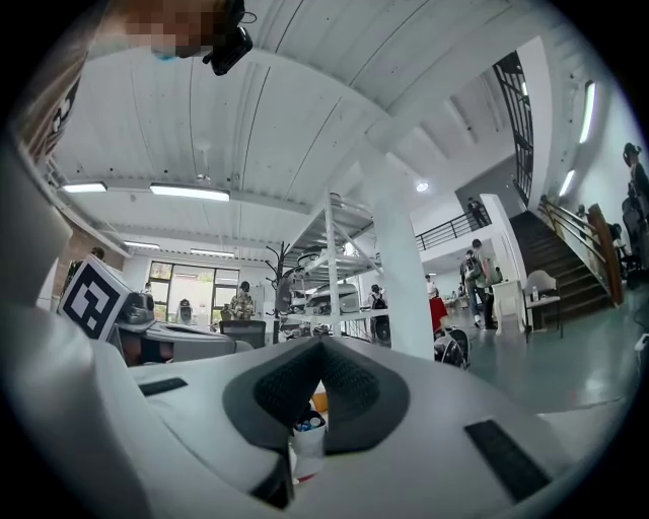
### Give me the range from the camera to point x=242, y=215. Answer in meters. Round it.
2.64 m

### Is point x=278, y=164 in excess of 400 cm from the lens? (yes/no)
No

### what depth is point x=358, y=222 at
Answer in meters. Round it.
1.37 m

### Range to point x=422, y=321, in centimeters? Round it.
84 cm

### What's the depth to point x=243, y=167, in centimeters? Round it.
166 cm

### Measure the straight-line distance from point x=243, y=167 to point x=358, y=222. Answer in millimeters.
1607 mm

